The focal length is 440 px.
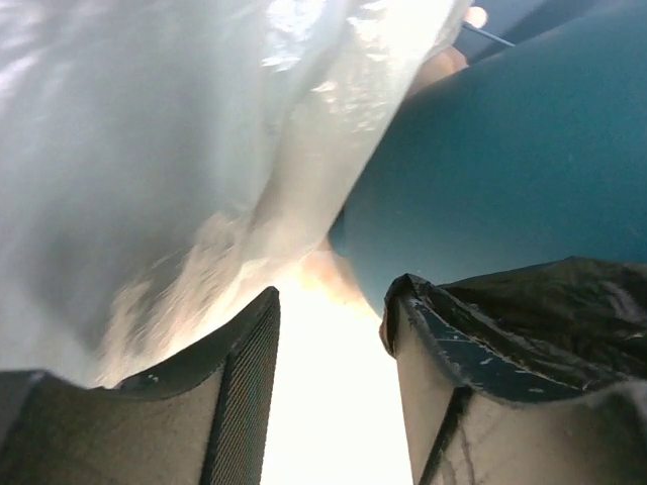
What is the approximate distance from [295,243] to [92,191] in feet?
0.345

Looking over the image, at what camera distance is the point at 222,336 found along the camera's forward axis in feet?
0.329

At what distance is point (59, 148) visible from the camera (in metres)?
0.065

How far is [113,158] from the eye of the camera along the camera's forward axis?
73 millimetres

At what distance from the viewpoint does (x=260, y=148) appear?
11.7 centimetres

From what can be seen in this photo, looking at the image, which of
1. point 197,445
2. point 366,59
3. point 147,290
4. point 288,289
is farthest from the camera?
point 288,289

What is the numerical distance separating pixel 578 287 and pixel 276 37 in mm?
103

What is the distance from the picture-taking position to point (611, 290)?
0.372ft

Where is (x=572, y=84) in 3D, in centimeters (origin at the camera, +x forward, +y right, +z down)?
(15.9, 9.3, -5.9)

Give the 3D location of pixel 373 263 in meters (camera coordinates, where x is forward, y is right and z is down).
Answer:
(0.274, 0.032, 0.013)

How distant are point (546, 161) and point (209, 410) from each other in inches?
5.85

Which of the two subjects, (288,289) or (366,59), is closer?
(366,59)

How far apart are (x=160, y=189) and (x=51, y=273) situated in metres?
0.024

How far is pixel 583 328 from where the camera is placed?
0.379 feet

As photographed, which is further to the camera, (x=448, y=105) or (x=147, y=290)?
(x=448, y=105)

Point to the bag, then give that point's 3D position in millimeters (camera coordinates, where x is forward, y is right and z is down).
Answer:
[610,313], at (112, 76, 19)

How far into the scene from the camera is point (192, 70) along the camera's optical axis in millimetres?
78

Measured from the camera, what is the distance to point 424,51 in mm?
128
